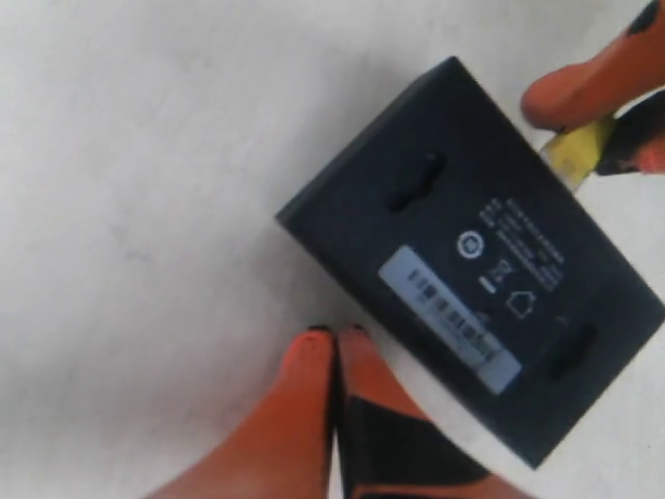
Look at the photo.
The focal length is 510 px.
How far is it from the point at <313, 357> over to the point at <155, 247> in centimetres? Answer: 4.2 cm
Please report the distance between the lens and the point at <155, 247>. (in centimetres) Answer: 11.0 cm
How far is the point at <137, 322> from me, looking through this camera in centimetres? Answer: 10.6 cm
